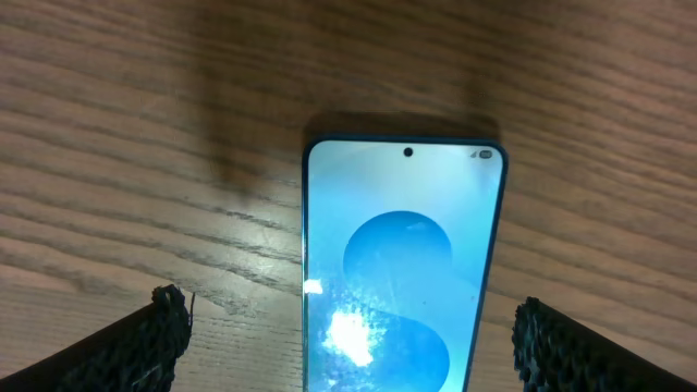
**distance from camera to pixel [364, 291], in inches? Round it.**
6 in

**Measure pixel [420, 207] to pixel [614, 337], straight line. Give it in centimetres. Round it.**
13 cm

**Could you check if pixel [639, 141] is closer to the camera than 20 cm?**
yes

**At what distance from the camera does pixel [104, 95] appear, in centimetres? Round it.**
12 cm

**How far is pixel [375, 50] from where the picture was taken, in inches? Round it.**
5 in

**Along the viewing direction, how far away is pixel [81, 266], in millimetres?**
143 mm

